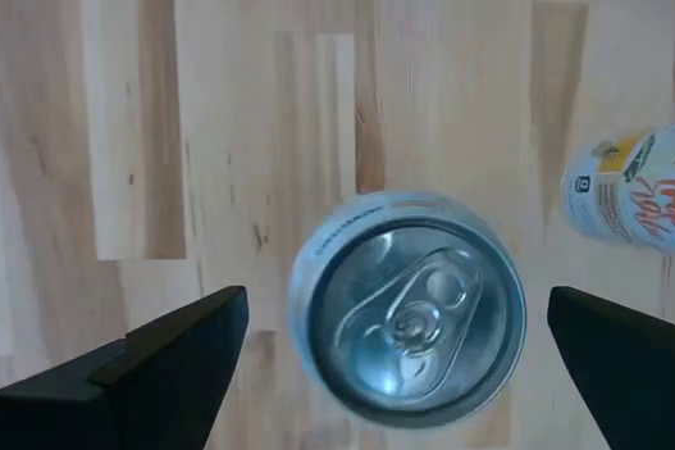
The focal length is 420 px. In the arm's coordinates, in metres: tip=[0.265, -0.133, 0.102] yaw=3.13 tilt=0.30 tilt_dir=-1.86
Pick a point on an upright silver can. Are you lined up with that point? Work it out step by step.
Upright silver can: pixel (406, 321)
Where the gripper would land: (404, 306)
Offset right in the picture ≈ -0.001 m
Offset up in the picture ≈ -0.002 m
Picture right, in the arm's axes = (cos(yaw), sin(yaw)) = (cos(3.13), sin(3.13)) = (-1.000, 0.012)
Picture up, in the arm's axes = (-sin(yaw), cos(yaw)) = (-0.012, -1.000)
Move = offset right × picture right + offset up × picture up = -0.001 × (-1.000, 0.012) + (-0.002) × (-0.012, -1.000) = (0.001, 0.002) m
New position = tip + move = (0.265, -0.133) + (0.001, 0.002) = (0.266, -0.131) m
Distance to move = √(0.001² + 0.002²) = 0.002 m
Lined up (within 0.02 m)? 0.002 < 0.02, so yes
